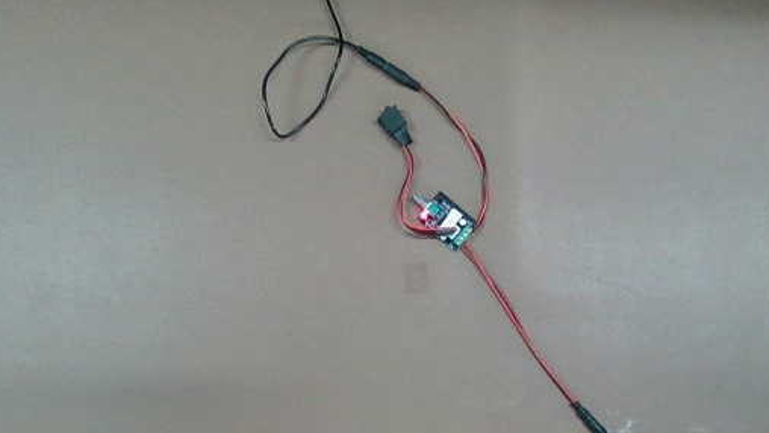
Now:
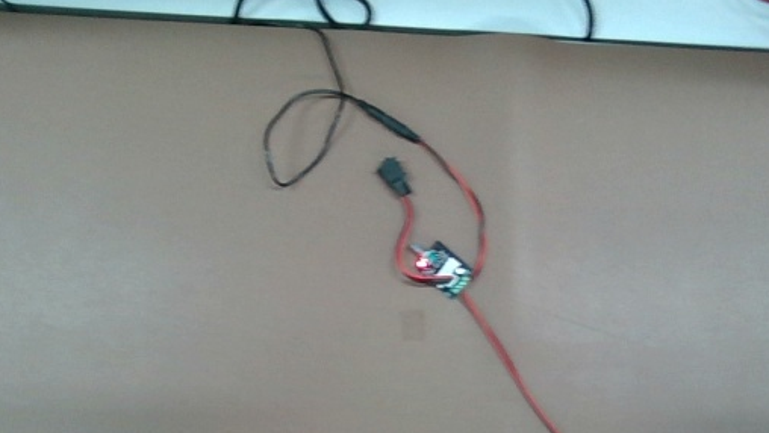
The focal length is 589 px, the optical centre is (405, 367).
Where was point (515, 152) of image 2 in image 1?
[518, 98]
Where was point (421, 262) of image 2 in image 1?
[424, 214]
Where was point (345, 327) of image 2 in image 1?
[348, 281]
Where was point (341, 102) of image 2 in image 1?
[340, 49]
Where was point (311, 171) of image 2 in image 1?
[310, 122]
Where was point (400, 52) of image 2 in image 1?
out of view
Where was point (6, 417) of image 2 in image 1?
[15, 374]
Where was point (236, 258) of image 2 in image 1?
[237, 212]
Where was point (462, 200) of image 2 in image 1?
[464, 149]
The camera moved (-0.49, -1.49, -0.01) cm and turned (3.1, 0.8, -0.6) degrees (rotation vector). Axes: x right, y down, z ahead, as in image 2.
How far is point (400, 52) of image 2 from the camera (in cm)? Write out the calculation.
Match in image 1: out of view, so can't triangulate
Depth by eye ≈ 56.6 cm
